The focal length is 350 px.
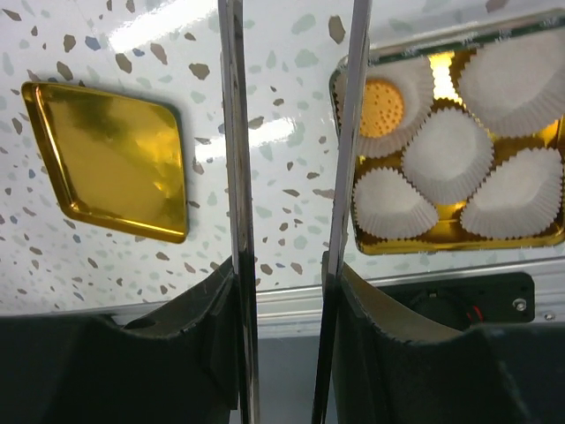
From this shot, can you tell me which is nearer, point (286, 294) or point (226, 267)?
point (226, 267)

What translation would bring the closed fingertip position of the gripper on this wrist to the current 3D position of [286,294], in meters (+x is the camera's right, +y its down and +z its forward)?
(-0.003, 0.084, 0.310)

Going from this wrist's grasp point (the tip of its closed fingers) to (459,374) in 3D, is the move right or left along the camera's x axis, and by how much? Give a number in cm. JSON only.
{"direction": "right", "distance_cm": 2.1}

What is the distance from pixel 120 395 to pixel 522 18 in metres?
0.321

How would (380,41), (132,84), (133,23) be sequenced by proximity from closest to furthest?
(380,41), (133,23), (132,84)

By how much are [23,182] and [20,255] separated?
0.163m

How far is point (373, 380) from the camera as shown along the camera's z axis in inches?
2.47

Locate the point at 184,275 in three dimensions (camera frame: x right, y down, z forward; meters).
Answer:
(-0.147, 0.081, 0.485)

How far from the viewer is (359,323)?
7.6 centimetres

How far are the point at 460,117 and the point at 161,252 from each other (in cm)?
38.6

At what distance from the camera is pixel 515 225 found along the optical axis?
300mm

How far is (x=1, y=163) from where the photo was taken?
44.0cm

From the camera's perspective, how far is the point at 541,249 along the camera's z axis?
0.346m

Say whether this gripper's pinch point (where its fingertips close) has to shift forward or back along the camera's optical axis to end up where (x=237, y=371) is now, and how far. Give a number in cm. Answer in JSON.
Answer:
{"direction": "back", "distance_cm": 3.6}

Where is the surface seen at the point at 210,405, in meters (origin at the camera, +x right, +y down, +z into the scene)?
(-0.017, 0.041, 0.076)

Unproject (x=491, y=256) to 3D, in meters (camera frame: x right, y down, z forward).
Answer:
(0.213, 0.041, 0.363)

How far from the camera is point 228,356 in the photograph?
0.315 ft

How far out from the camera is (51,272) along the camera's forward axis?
0.552 m

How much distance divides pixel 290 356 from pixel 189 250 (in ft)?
0.749

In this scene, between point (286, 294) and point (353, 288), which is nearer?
point (353, 288)

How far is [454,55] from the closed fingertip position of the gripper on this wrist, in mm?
201

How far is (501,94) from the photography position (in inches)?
9.91

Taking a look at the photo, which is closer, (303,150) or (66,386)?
(66,386)

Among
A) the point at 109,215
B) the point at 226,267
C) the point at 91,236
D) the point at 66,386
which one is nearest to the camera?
the point at 66,386

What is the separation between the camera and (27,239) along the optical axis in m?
0.517

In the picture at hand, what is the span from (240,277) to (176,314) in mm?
37

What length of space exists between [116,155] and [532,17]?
40.5cm
